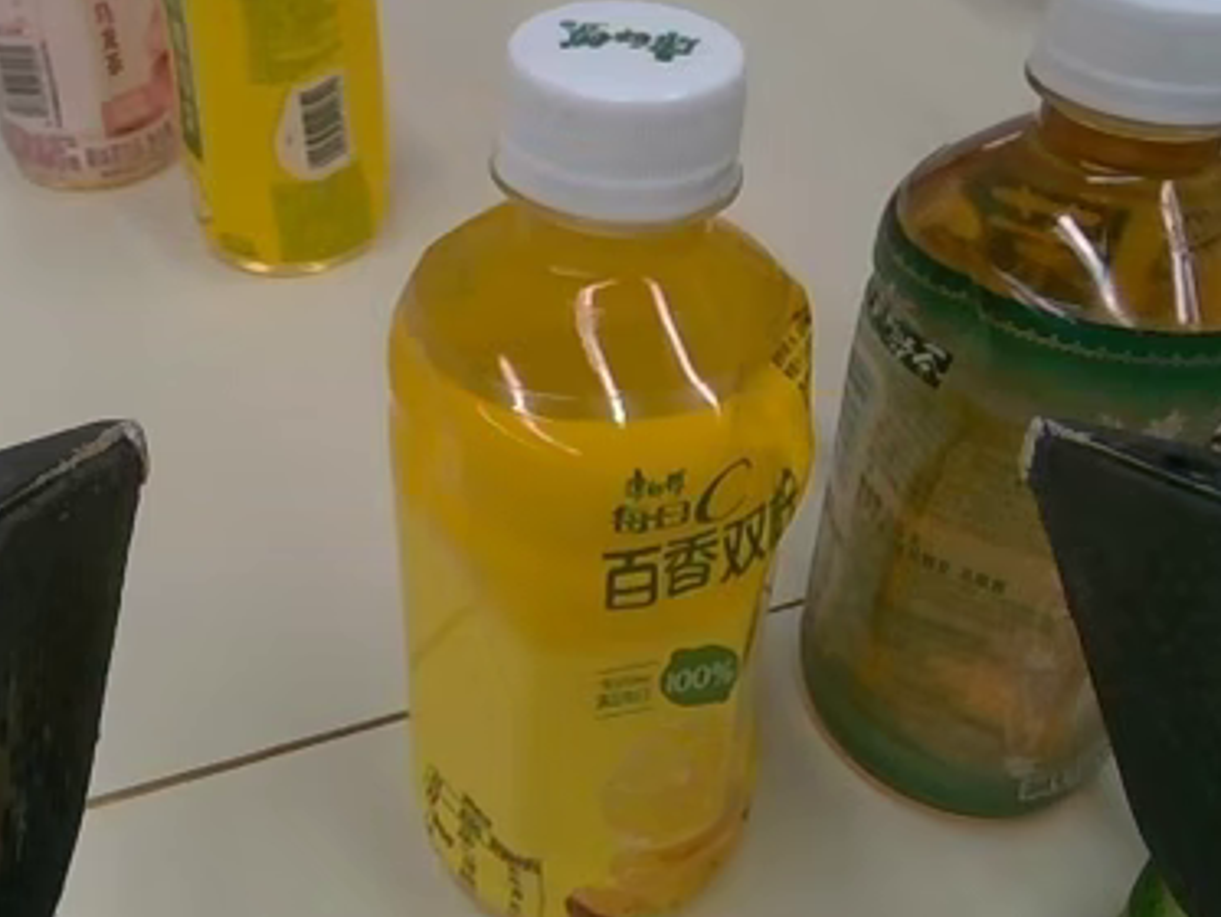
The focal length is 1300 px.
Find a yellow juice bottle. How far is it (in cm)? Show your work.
Position in the image: (600, 535)
Opposite edges: (394, 475), (810, 460)
Span in pixels = sqrt((810 - 394)^2 + (475 - 460)^2) = 416 px
Real span: about 5.8 cm
Distance = focal length * real span / span in pixels = 1300 * 5.8 / 416 = 18.1 cm
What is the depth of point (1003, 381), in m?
0.19
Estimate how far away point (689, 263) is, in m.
0.17
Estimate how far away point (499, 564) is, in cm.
17.5
